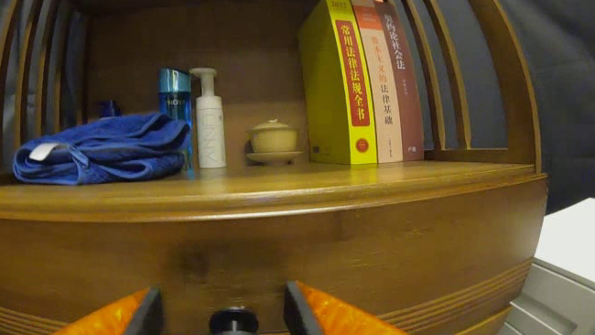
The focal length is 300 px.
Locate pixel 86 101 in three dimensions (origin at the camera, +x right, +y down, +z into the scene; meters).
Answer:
(-0.385, -0.147, 0.434)

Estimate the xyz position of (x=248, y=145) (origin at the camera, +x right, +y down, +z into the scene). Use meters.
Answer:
(-0.085, -0.043, 0.512)

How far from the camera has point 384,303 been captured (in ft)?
0.57

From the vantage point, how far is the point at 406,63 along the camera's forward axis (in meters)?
0.40

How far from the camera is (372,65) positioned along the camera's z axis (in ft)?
1.26

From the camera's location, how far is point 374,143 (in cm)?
39.3

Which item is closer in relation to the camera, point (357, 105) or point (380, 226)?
point (380, 226)

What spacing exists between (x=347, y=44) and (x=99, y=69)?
45.5 cm

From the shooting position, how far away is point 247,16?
0.51 meters

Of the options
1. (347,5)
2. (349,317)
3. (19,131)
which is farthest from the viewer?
(347,5)

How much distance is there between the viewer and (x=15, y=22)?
8.07 inches

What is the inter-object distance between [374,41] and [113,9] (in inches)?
20.00

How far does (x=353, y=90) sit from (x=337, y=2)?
16.0 centimetres

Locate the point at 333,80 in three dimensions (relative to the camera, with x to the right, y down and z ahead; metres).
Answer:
(0.057, -0.143, 0.409)

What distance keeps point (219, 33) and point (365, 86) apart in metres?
0.32

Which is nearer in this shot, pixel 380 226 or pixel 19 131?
pixel 380 226

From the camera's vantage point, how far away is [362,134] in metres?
0.39

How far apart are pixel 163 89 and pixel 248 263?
382 millimetres

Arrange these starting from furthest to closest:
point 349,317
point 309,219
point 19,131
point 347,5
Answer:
point 347,5, point 19,131, point 309,219, point 349,317

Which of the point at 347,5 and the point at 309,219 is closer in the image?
the point at 309,219

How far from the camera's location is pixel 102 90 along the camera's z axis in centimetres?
44.8

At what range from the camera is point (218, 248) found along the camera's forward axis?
0.15m

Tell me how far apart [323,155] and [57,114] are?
0.44 meters
